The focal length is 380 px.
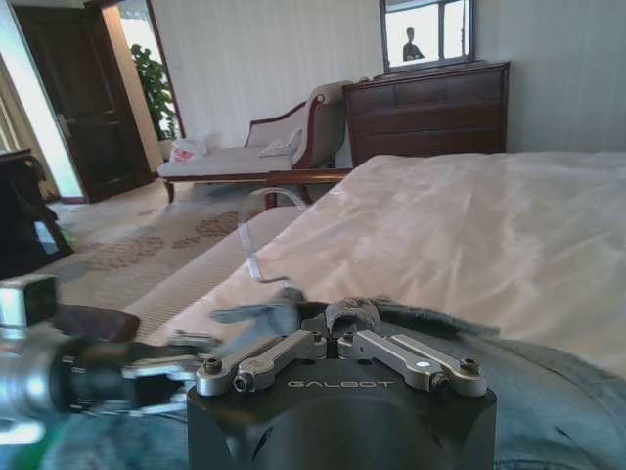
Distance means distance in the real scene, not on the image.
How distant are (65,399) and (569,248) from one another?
2.561ft

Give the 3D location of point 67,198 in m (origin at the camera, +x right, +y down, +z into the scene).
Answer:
(-2.808, -0.453, 4.403)

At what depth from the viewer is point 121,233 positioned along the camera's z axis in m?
3.219

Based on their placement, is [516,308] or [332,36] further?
[332,36]

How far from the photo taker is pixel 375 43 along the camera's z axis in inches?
125.85

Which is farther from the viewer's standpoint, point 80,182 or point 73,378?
point 80,182

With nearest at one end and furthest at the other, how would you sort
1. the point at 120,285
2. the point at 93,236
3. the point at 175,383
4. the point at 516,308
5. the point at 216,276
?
the point at 175,383, the point at 516,308, the point at 216,276, the point at 120,285, the point at 93,236

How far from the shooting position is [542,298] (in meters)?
0.559

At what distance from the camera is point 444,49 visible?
2978 millimetres

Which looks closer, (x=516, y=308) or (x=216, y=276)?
(x=516, y=308)

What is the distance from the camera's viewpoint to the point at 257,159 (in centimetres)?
328.7

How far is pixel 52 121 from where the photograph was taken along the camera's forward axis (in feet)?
13.003

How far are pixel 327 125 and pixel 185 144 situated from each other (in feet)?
4.997

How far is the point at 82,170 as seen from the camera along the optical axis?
4224 millimetres

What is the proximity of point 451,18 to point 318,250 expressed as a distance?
2.842 meters

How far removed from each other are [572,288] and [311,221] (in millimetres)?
598

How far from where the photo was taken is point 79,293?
2311mm

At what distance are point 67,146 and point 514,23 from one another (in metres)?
4.338

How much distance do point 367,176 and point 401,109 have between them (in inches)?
71.36

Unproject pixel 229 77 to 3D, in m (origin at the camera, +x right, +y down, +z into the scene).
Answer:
(-0.811, -1.628, 3.888)

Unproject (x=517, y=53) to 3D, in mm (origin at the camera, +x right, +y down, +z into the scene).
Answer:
(1556, -1369, 2819)

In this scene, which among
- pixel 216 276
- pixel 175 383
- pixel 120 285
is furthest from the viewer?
pixel 120 285

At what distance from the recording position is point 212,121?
13.741 ft
